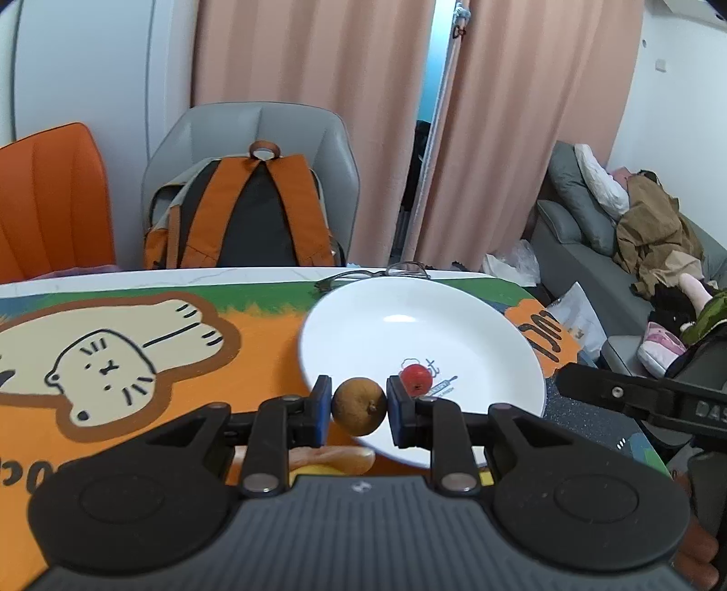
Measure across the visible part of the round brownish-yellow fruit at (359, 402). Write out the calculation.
Physical size ≈ 2.4 cm
Edges: (359, 377), (359, 436)
Size in the image = 436 − 377 = 59 px
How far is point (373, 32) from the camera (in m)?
1.02
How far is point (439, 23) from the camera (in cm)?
106.7
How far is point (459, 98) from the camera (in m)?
1.24
